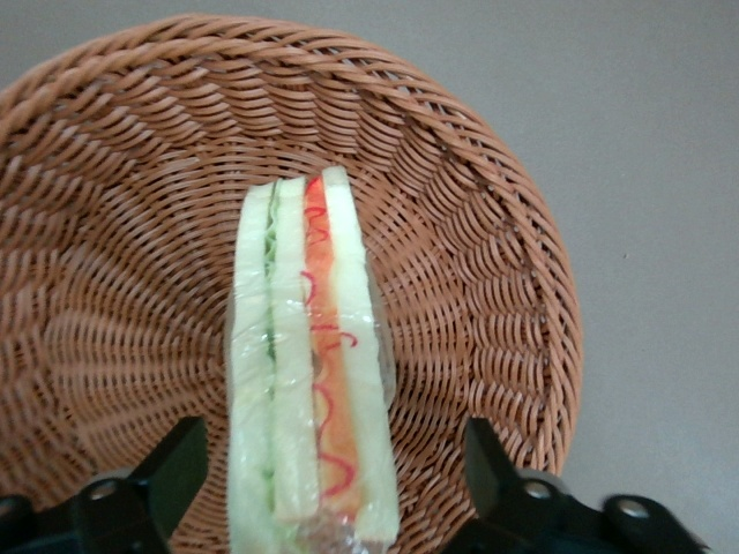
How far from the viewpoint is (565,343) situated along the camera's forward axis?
0.642ft

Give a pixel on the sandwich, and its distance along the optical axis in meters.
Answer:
[308,359], 0.141 meters

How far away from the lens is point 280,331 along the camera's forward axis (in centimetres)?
14.6

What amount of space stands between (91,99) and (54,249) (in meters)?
0.078

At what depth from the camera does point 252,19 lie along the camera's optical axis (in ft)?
0.561

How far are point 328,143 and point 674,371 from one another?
23.8cm

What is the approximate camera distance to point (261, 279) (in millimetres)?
158

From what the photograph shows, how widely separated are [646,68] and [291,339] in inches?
9.39

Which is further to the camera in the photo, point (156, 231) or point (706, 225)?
point (706, 225)

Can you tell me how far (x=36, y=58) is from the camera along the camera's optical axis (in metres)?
0.218

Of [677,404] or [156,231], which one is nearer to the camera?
[156,231]

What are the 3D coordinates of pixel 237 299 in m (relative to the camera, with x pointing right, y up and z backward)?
(-0.047, -0.006, -0.156)

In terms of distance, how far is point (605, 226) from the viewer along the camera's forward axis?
24.9 centimetres

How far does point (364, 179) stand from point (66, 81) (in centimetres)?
12.7

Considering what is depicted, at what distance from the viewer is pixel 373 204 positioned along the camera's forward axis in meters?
0.226

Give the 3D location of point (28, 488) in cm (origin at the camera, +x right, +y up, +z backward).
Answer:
(-16.8, -10.0, -21.7)

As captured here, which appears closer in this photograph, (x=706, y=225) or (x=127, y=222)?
(x=127, y=222)

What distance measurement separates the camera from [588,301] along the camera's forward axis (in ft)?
0.835
